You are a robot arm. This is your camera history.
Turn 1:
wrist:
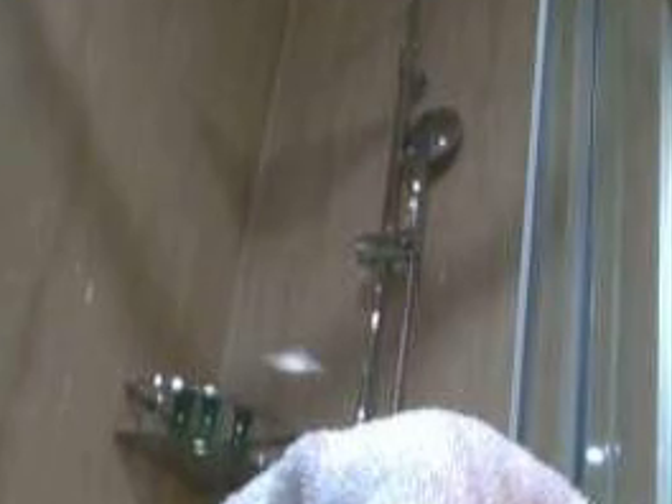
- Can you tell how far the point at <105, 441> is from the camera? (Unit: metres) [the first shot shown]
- 1.33 meters.
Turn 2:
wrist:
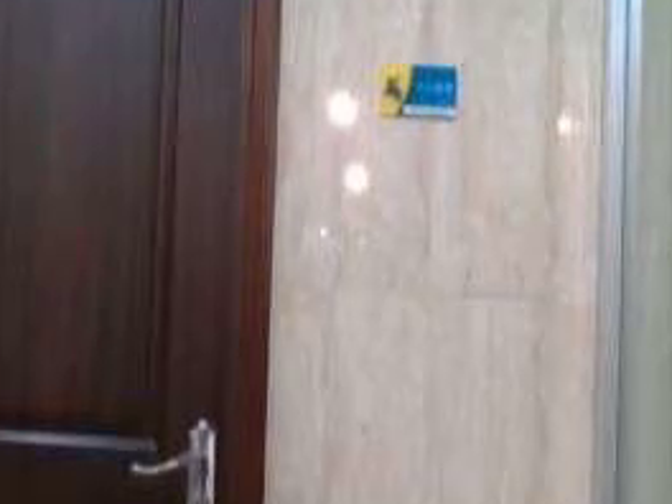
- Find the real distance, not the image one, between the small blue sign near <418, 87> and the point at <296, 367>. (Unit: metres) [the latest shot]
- 0.38 meters.
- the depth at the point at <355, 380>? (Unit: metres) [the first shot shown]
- 1.38 meters.
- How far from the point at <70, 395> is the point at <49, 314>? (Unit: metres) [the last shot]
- 0.11 meters.
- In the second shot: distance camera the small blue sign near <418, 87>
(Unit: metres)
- 1.31 meters.
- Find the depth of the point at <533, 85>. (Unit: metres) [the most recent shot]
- 1.31 meters.
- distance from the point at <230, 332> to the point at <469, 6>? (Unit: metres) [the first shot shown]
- 0.63 meters.
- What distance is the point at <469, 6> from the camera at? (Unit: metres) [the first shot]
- 1.55 meters.
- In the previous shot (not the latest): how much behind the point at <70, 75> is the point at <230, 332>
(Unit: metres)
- 0.23 meters.
